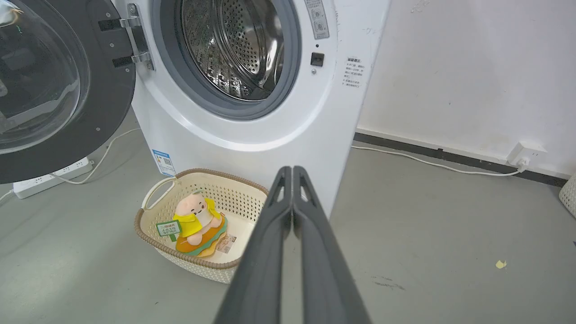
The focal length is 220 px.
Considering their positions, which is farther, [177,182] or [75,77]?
[177,182]

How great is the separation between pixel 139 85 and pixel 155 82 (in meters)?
0.044

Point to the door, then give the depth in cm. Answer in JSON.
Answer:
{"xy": [54, 85], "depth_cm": 40.9}

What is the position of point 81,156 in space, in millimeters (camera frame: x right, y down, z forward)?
(-480, -3, 504)

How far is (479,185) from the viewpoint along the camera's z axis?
0.836 meters

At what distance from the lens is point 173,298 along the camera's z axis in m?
0.507

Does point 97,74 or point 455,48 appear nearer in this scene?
point 97,74

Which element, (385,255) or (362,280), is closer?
(362,280)

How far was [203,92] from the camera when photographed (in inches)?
21.65

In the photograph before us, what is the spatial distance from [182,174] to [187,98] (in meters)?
0.207

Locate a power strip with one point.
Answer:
(49,177)

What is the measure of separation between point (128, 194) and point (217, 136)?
0.432m

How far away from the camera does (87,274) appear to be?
1.762 feet

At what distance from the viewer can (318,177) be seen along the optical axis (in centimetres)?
53.0

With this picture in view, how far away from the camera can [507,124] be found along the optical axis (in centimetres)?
79.1

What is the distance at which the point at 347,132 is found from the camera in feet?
1.429

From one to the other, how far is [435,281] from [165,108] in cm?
84.2

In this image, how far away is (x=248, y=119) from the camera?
20.84 inches

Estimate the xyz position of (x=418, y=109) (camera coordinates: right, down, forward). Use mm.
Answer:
(527, -197, 866)
